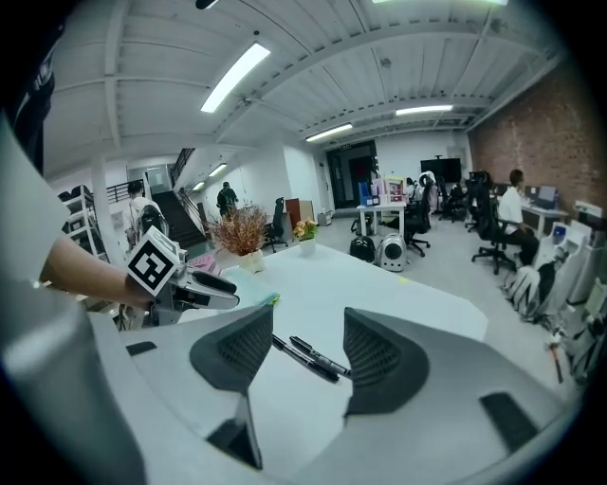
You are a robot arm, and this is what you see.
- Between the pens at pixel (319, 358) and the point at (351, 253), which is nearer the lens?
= pens at pixel (319, 358)
